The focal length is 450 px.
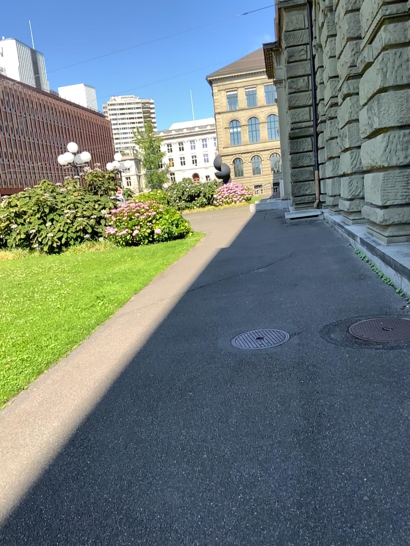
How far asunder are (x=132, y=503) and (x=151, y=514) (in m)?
0.14

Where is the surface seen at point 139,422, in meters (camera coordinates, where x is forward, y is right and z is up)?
(3.04, -0.44, -1.04)

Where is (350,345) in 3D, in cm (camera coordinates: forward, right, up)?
(393, 126, -68)

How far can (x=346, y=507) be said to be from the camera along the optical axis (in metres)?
2.03

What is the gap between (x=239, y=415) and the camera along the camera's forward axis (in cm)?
298

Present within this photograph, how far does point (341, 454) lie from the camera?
2.41 metres

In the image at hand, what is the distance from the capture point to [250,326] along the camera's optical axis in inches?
191

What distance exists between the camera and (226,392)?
132 inches

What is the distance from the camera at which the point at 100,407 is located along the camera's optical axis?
3.31 m

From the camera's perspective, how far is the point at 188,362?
402cm

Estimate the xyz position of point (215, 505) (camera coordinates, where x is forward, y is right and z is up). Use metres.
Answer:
(2.16, 0.06, -1.14)

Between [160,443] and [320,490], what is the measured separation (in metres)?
1.01

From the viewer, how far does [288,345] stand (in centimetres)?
416

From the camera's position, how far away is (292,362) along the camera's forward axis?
3.75m

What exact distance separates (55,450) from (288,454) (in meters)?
1.43

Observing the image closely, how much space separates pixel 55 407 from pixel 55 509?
1193 mm
